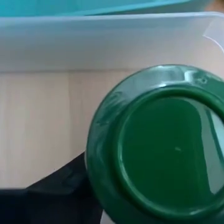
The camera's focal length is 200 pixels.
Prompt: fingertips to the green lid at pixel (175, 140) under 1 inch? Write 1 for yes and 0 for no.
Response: 0

